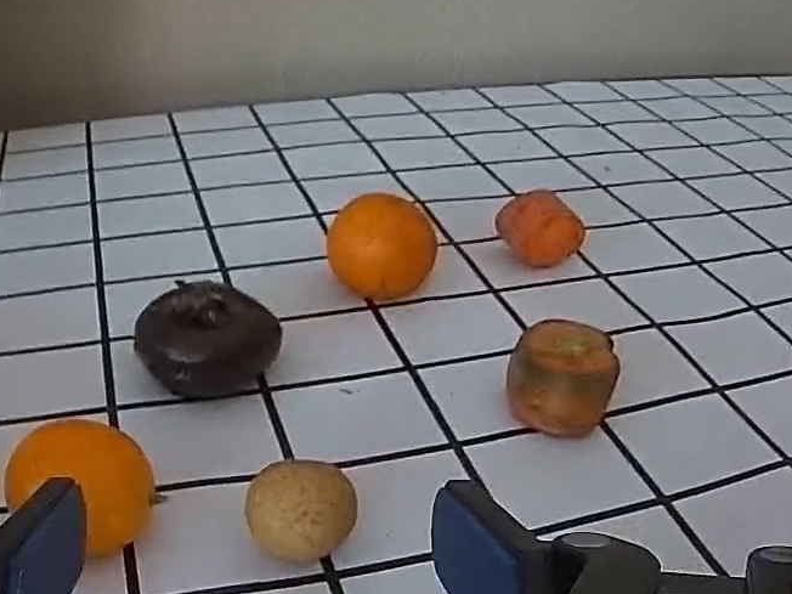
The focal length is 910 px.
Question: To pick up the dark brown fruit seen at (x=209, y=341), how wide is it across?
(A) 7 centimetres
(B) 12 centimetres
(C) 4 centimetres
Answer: (C)

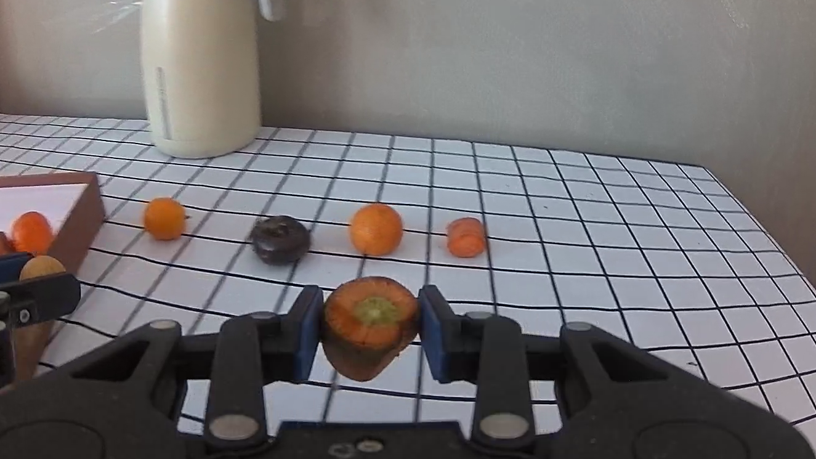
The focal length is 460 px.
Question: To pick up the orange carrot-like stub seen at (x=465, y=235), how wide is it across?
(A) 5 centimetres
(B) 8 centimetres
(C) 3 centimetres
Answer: (C)

